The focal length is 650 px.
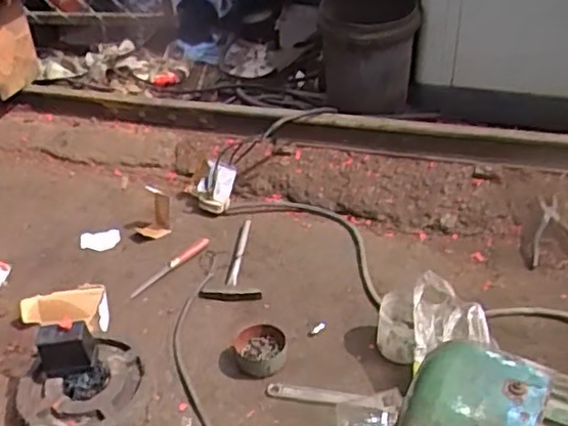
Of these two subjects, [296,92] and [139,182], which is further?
[296,92]

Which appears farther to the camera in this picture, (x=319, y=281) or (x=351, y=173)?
(x=351, y=173)

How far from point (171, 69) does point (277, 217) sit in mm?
801

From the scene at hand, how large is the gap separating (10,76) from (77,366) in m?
1.198

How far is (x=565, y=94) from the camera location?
2.365 m

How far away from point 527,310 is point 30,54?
5.372 ft

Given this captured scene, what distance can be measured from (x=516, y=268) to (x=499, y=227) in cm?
13.6

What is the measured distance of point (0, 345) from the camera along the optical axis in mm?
1367

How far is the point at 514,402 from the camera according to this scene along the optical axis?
444mm

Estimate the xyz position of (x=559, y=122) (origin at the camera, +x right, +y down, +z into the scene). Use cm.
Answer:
(103.5, -34.1, 245.1)

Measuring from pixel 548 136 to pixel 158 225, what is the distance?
115.0 cm

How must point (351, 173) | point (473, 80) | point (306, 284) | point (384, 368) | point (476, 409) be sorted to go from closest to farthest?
1. point (476, 409)
2. point (384, 368)
3. point (306, 284)
4. point (351, 173)
5. point (473, 80)

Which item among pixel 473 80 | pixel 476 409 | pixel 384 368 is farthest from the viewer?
pixel 473 80

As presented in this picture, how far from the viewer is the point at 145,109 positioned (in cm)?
190.3

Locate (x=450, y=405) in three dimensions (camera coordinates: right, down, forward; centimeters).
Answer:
(11.5, 13.2, 44.9)

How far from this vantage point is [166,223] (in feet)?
5.477

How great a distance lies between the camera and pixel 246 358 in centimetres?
125.8

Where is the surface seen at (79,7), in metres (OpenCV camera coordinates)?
(-0.757, -0.759, 2.383)

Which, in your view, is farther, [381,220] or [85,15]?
[85,15]

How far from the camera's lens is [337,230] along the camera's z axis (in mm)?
1705

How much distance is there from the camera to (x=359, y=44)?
2.060 metres

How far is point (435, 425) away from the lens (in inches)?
17.56

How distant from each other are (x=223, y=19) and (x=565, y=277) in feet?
5.496
